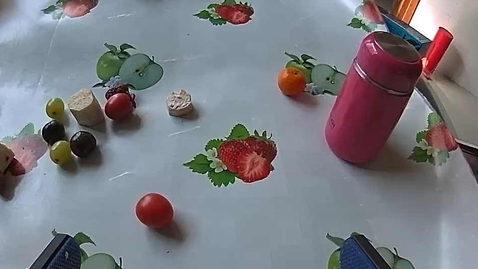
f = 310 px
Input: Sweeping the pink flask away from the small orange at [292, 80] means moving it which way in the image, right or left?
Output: right
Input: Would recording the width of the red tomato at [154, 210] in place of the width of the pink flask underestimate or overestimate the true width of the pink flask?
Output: underestimate
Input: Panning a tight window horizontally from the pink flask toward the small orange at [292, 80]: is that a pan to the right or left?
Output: left
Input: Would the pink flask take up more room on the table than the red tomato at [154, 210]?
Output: yes
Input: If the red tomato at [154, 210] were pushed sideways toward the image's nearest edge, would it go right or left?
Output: left
